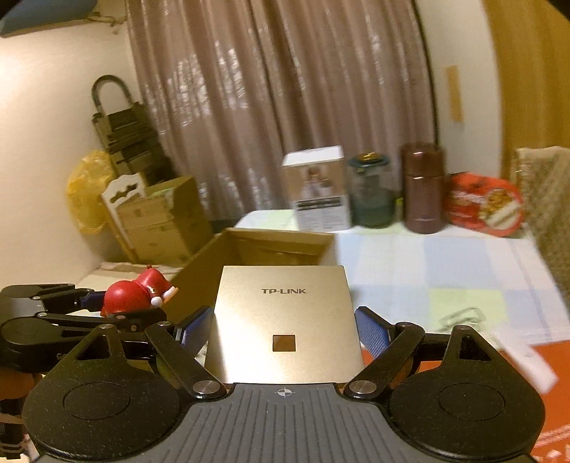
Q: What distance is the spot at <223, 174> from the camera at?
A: The spot at <223, 174> sits about 1.77 m away.
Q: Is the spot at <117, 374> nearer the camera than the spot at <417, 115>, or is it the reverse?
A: The closer one is the spot at <117, 374>.
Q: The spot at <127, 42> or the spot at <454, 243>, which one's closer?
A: The closer one is the spot at <454, 243>.
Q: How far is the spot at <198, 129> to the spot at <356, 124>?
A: They're about 1.03 m apart.
